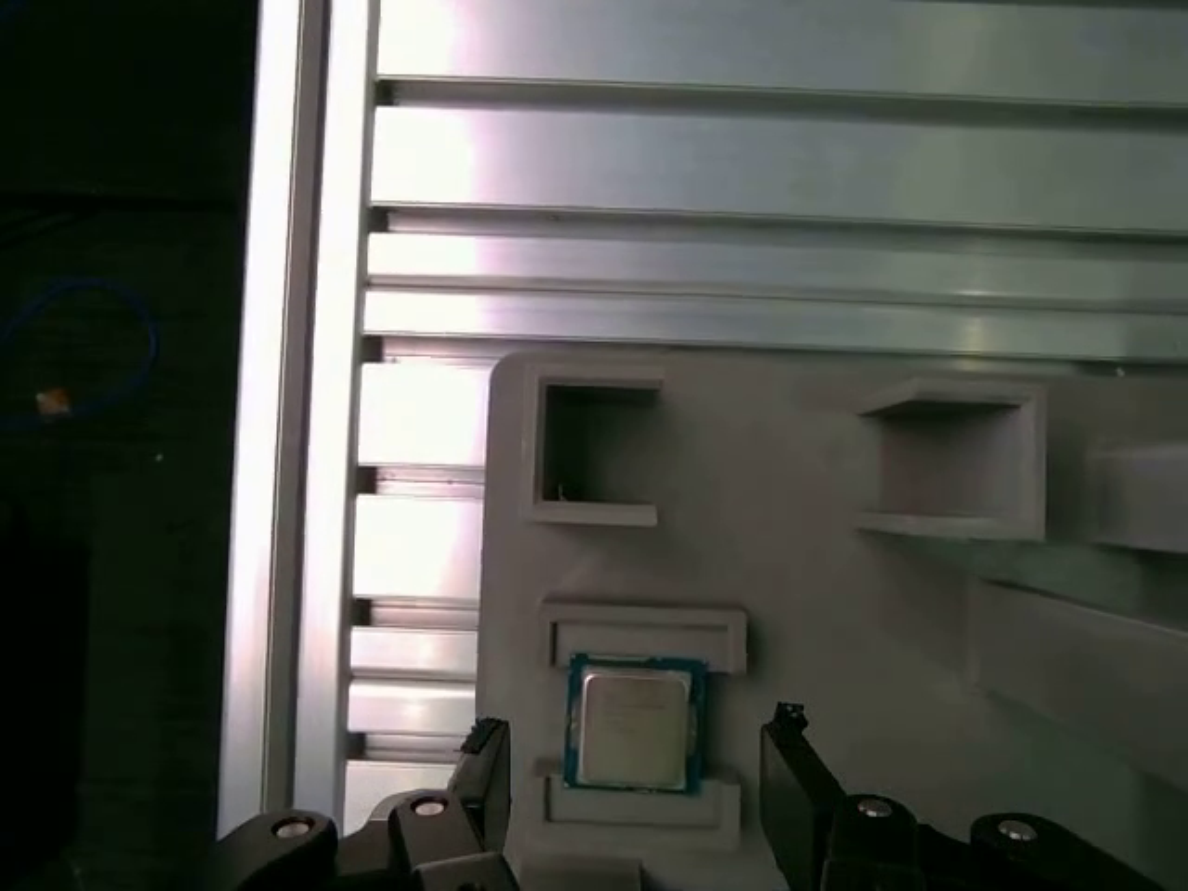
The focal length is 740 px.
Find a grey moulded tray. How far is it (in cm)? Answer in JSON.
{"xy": [955, 446], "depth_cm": 20.7}
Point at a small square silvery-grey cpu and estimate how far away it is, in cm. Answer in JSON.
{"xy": [633, 734], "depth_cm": 20.0}
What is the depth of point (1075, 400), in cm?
21.7
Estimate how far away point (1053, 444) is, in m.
0.22
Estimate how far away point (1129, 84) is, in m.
0.23
